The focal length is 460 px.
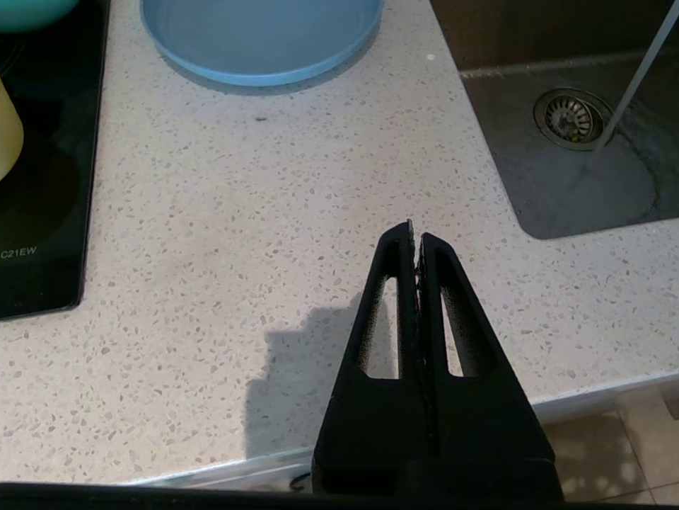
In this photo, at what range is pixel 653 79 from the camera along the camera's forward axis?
0.677 m

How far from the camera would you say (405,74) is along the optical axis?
1.242ft

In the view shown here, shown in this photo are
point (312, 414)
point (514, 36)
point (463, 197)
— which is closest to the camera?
point (312, 414)

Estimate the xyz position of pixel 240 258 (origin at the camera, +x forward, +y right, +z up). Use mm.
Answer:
(300, -63, -2)

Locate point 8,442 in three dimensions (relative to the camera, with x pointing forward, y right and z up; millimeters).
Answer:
(253, -175, -99)

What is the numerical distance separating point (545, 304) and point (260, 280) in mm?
179

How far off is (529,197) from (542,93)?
0.610ft

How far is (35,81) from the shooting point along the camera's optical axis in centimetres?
36.8

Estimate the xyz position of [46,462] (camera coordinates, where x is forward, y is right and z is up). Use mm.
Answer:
(248, -152, -108)

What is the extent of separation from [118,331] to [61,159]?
0.140 metres

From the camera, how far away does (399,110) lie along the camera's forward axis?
0.360m

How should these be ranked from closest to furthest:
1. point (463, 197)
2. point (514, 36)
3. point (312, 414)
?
point (312, 414), point (463, 197), point (514, 36)

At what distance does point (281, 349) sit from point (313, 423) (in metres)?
0.046

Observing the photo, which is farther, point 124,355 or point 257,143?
point 257,143

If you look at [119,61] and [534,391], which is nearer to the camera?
[534,391]

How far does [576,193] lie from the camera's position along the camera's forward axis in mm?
601

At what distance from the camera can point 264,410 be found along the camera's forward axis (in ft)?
0.845

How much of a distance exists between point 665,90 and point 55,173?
0.785 meters

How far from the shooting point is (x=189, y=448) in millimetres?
249

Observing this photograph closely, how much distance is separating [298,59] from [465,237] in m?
0.199

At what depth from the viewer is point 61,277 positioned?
0.292m

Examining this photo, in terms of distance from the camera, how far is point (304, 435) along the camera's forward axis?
0.251m
